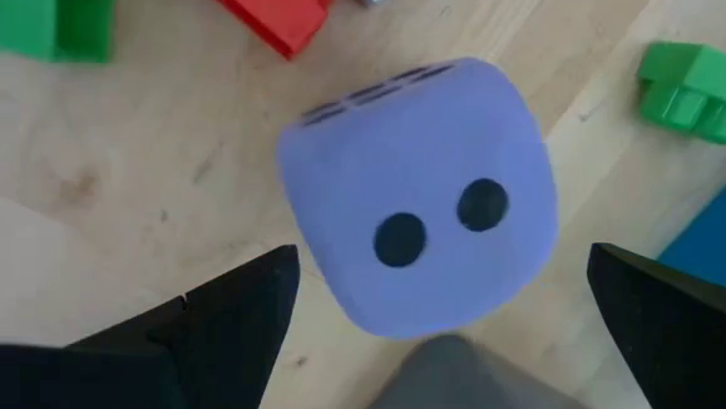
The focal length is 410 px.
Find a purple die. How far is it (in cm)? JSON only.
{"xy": [416, 171], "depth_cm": 11.6}
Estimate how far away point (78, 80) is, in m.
0.156
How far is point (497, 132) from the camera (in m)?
0.119
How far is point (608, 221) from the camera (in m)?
0.238
